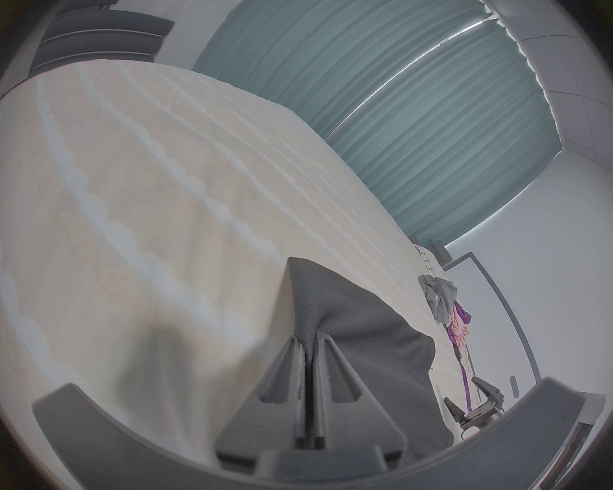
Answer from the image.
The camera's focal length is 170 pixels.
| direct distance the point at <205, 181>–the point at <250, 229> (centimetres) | 6.3 |
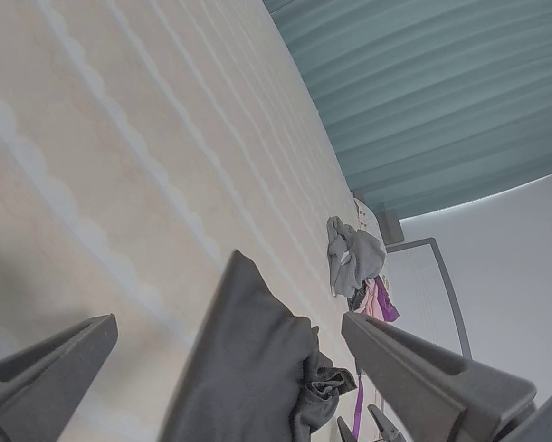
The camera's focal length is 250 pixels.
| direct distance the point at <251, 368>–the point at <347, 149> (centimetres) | 167.7 |
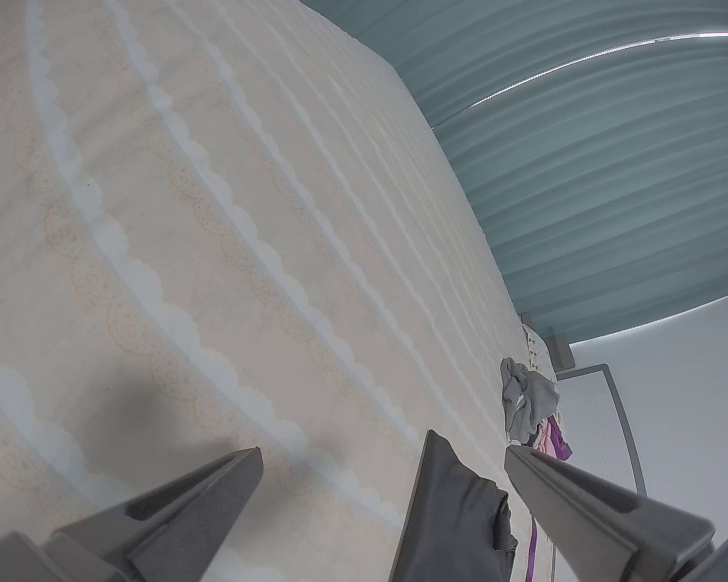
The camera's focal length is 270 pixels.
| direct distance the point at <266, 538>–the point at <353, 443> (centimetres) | 8.9 |
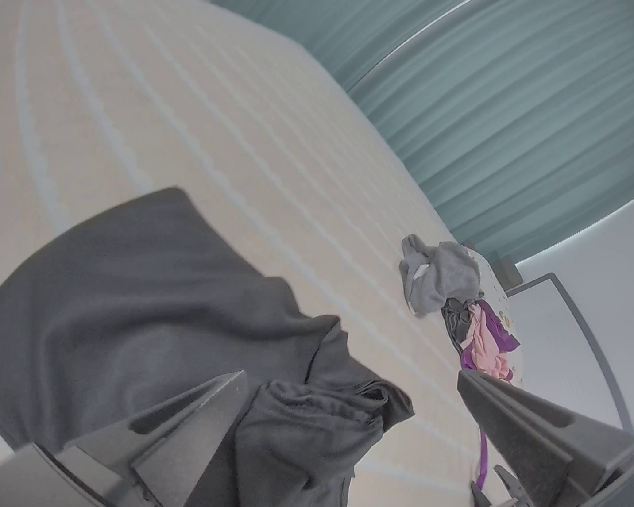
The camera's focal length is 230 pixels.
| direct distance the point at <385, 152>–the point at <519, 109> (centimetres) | 98.2 |
